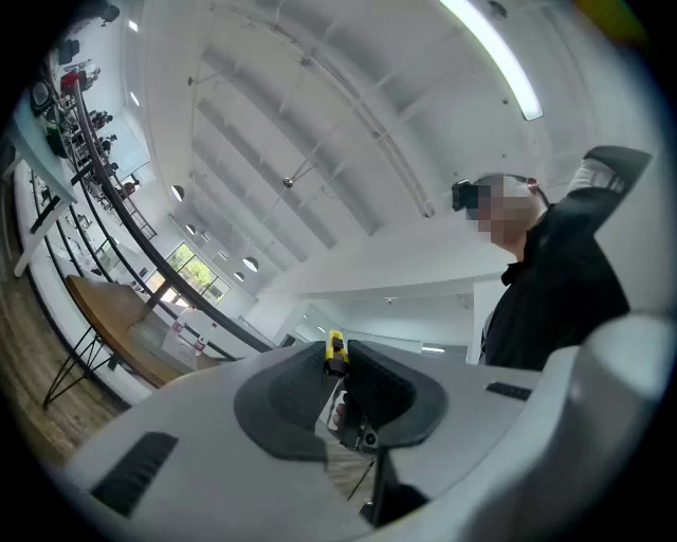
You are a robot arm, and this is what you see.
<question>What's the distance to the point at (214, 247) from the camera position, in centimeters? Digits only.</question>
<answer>605.9</answer>
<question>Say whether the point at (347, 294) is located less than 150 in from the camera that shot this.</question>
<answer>yes</answer>
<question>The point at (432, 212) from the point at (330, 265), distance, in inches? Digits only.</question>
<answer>87.6</answer>
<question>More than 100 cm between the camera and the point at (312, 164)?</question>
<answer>yes</answer>
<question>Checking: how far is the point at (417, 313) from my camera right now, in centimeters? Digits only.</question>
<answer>345.0</answer>
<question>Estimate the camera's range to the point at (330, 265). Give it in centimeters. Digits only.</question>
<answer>350.2</answer>
